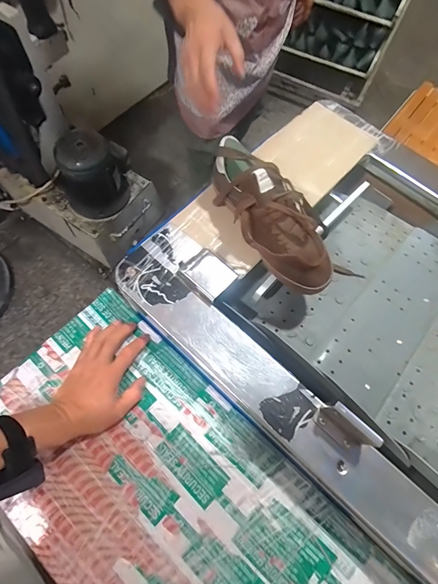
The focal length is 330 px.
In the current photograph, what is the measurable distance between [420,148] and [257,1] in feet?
1.744

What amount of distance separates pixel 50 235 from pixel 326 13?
61.06 inches

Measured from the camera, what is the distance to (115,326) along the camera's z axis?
53.8cm

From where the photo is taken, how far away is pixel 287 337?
1.816 feet

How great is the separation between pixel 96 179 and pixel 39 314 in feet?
1.925

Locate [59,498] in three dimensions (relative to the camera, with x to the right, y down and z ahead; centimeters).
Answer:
(-22.5, 29.1, 45.9)

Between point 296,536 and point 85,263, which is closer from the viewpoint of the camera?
point 296,536

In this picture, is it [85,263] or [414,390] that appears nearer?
[414,390]

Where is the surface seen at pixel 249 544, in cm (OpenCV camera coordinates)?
(4.3, 34.8, 45.0)

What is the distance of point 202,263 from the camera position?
0.513 m

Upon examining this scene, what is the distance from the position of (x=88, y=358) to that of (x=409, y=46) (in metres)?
2.439

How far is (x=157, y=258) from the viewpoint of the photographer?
0.531 meters

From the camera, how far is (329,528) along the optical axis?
0.460 metres

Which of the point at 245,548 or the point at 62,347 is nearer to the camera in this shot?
the point at 245,548

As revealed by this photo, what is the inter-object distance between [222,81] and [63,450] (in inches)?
35.36

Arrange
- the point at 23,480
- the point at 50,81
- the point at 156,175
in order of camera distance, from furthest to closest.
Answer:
the point at 156,175
the point at 50,81
the point at 23,480

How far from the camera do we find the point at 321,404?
0.449 meters

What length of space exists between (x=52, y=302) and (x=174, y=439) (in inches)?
40.57

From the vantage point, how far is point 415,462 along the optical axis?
432 mm

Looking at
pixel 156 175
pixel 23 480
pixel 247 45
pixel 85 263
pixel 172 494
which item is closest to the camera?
pixel 23 480

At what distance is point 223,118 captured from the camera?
955mm

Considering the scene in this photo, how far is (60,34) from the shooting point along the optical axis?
2.906 feet

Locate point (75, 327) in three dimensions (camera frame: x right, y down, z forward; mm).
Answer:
(-243, 60, 550)
